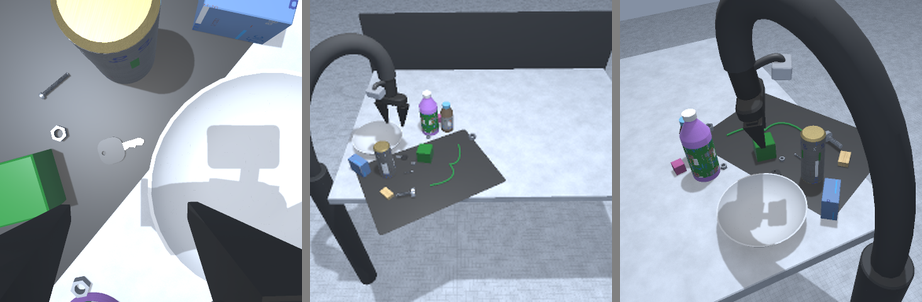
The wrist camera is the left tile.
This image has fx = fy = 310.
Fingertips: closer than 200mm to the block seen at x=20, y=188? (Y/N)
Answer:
Y
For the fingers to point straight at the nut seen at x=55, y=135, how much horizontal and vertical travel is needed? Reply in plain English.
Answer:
Slide 67mm left and 11mm up.
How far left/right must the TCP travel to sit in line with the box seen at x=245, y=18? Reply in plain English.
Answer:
Probably 84mm right.
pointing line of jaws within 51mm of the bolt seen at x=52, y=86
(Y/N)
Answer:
N
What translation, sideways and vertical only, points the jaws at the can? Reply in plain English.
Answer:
Just 7mm left and 82mm up.
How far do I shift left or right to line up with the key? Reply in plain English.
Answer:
Maybe 11mm left.
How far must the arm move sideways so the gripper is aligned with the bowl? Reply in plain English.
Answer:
Should be 110mm right.
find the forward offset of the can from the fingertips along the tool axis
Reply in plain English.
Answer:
Roughly 15mm ahead of the tips.
